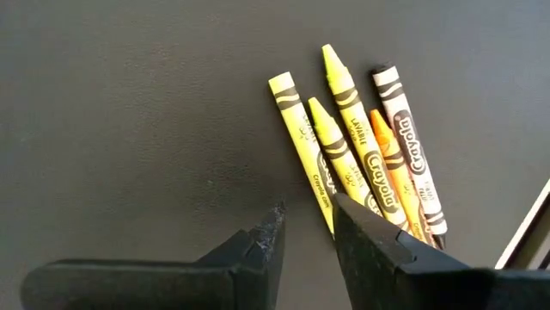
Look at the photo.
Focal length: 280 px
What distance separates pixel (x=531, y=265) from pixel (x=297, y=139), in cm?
16 centimetres
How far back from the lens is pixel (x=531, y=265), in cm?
15 centimetres
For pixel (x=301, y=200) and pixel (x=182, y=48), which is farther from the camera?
pixel (x=301, y=200)
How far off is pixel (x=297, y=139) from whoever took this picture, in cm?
10 centimetres
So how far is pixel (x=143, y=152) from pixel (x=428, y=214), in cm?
12 centimetres
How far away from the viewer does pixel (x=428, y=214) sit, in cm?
12 centimetres
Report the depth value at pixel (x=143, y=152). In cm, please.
10 centimetres
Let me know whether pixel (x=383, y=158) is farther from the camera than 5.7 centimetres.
yes
